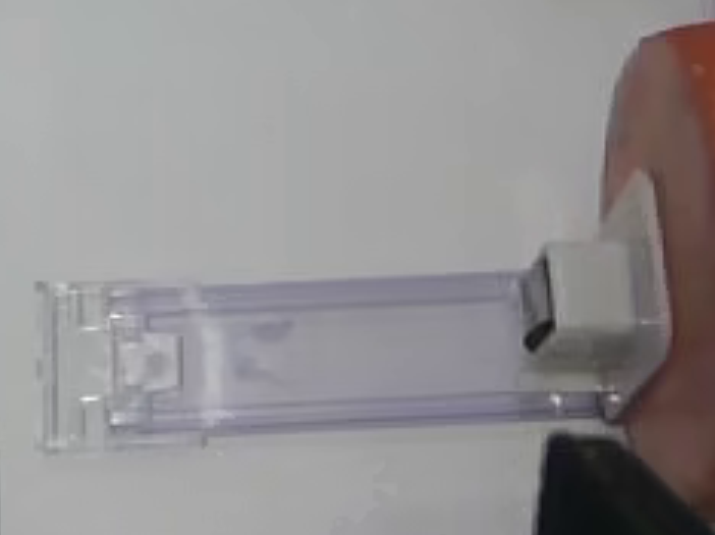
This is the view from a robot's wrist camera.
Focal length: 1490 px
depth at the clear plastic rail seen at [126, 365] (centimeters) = 34
